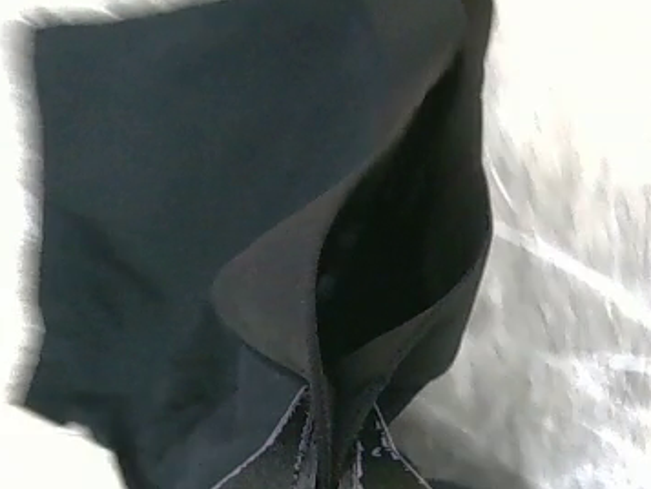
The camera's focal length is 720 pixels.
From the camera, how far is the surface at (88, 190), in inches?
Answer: 12.6 inches.
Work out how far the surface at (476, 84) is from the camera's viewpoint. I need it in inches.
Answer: 11.9 inches.
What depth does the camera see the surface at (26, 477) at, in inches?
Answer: 11.8 inches.
